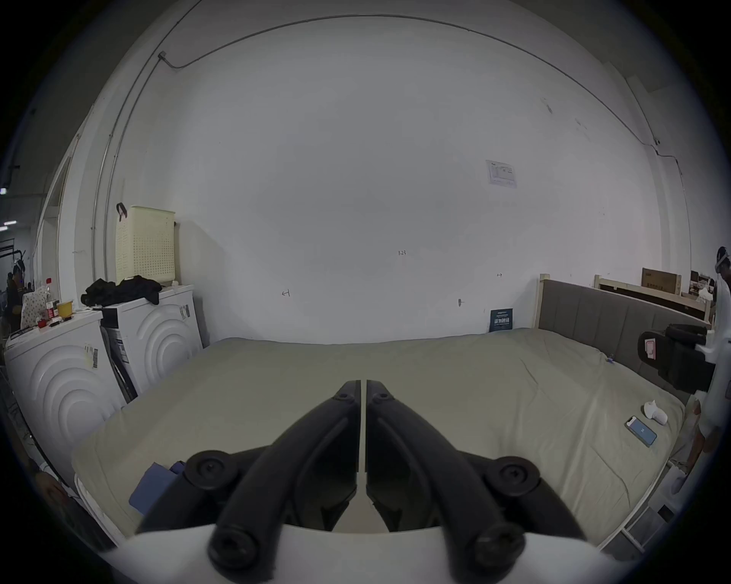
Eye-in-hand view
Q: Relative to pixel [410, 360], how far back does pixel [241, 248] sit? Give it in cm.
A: 22.5 centimetres.
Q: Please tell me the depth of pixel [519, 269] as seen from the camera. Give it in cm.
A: 112.2 centimetres.
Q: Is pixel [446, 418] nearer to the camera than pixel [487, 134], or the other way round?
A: Pixel [446, 418].
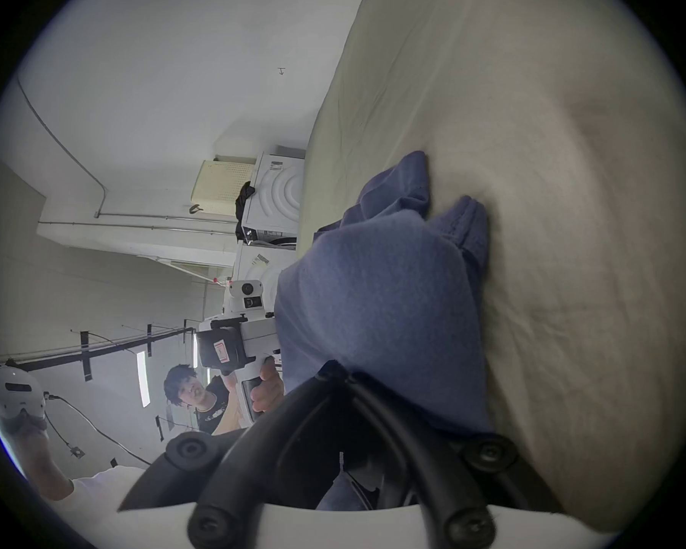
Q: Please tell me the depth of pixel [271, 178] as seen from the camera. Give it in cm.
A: 122.6 centimetres.
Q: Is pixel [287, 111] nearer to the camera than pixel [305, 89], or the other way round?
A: Pixel [305, 89].
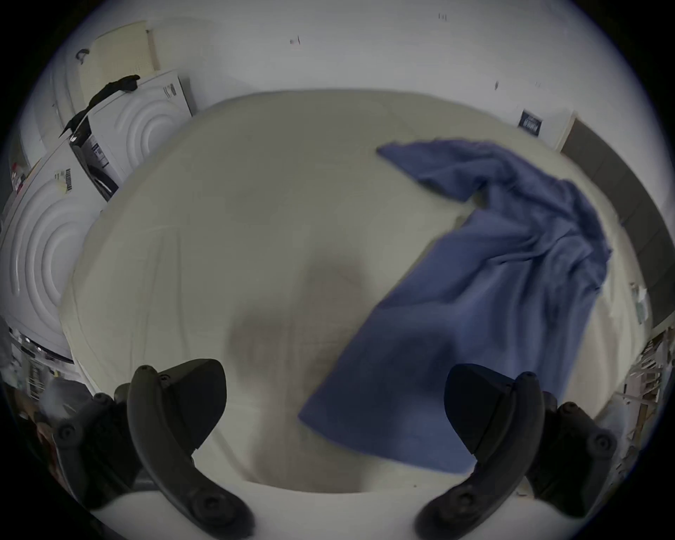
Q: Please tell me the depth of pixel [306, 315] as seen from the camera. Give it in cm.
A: 12.9 centimetres.
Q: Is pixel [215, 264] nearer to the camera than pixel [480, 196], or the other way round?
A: Pixel [215, 264].
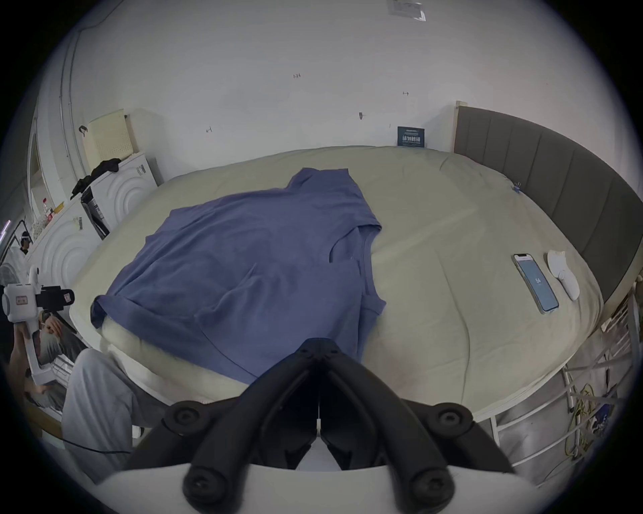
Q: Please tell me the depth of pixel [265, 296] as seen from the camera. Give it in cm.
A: 25.1 centimetres.
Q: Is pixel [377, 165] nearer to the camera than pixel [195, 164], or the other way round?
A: Pixel [377, 165].
